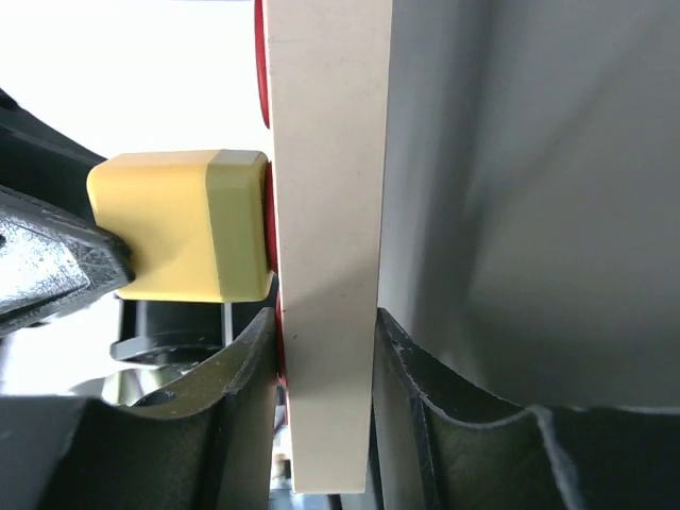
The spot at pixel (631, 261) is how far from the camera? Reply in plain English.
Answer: As far as I can tell, the spot at pixel (631, 261) is 7.0 cm from the camera.
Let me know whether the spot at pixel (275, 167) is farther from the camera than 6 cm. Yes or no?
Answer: Yes
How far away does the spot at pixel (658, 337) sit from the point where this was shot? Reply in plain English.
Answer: The photo places the spot at pixel (658, 337) at a depth of 6.6 cm.
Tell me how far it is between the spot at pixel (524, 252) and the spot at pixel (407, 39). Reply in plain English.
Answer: The straight-line distance between the spot at pixel (524, 252) and the spot at pixel (407, 39) is 10.7 cm.
